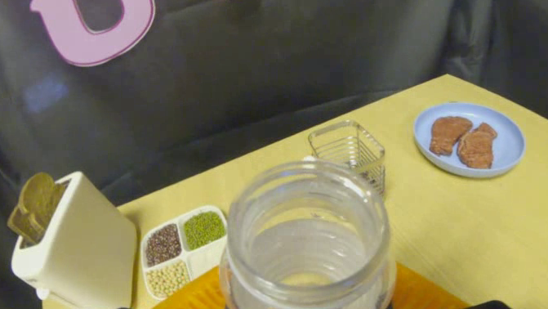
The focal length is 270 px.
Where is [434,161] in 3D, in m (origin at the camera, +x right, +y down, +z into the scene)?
(0.244, 0.013, 0.357)

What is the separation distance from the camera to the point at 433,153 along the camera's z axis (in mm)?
377

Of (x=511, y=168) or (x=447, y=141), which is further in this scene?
(x=447, y=141)

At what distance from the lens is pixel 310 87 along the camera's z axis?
64.9 cm

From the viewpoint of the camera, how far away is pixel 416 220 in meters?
0.309

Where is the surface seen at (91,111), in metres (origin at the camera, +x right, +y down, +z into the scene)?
(-0.432, -0.112, 0.515)

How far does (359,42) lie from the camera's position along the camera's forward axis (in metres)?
0.615

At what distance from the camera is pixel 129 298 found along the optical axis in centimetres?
30.0

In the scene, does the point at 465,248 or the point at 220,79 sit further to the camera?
the point at 220,79

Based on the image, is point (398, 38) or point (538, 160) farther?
point (398, 38)

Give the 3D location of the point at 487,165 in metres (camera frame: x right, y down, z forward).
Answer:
(0.325, 0.020, 0.315)

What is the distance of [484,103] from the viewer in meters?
0.479

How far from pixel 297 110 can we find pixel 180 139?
1.007ft

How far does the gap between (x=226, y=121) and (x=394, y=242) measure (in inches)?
19.17

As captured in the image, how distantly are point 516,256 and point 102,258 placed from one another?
0.560m

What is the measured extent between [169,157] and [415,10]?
824 mm

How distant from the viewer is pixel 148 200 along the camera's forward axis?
48.3cm

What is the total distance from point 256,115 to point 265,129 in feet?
0.166

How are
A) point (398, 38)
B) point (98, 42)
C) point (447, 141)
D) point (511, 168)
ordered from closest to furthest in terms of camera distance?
point (511, 168), point (447, 141), point (98, 42), point (398, 38)

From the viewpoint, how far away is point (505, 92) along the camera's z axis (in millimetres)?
725

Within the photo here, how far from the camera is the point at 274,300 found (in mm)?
84

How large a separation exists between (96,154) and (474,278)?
30.81 inches

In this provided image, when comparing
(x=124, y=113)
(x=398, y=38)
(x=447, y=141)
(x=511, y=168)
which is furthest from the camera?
(x=398, y=38)
